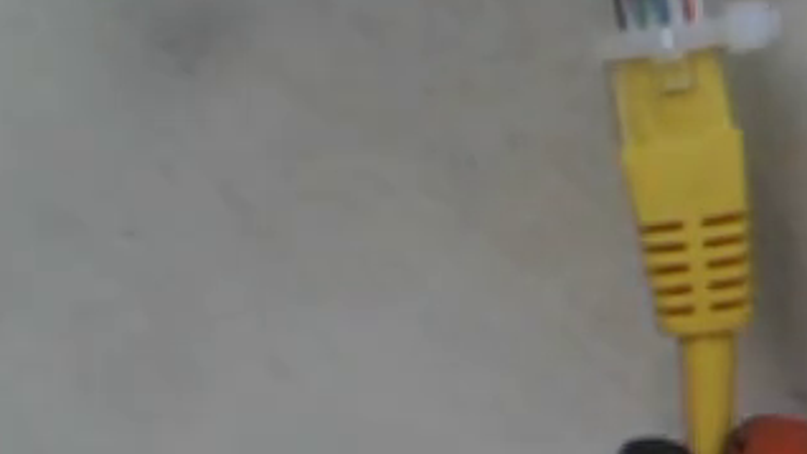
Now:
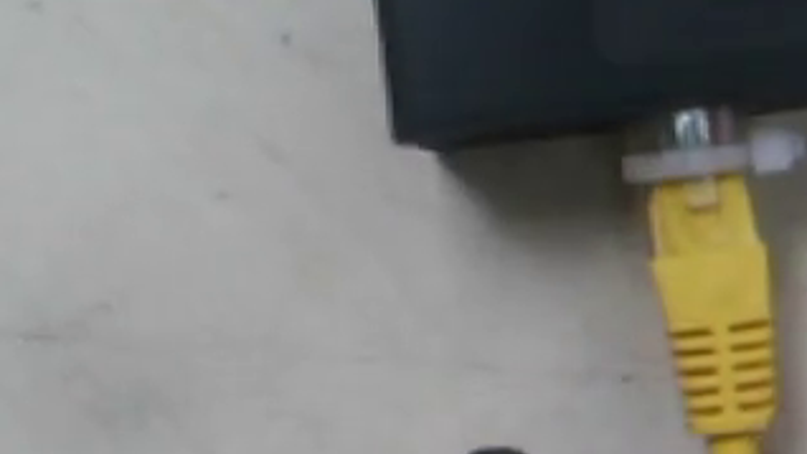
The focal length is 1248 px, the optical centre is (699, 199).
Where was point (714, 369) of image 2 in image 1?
moved
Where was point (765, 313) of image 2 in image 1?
moved
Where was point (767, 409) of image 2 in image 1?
moved
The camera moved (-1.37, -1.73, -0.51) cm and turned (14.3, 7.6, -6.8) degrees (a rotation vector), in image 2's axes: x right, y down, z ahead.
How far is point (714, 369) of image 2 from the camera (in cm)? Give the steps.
Match in image 1: it moved, so can't triangulate
Depth ≈ 12.5 cm
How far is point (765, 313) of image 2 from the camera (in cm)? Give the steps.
Match in image 1: it moved, so can't triangulate
Depth ≈ 12.4 cm
